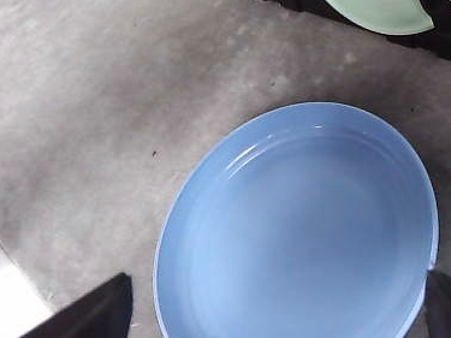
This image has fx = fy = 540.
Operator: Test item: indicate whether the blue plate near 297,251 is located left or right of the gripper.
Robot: right
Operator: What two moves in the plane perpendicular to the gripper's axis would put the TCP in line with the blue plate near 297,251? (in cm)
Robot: right 1.3, down 11.4
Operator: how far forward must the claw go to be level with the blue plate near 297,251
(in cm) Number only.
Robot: 20.7
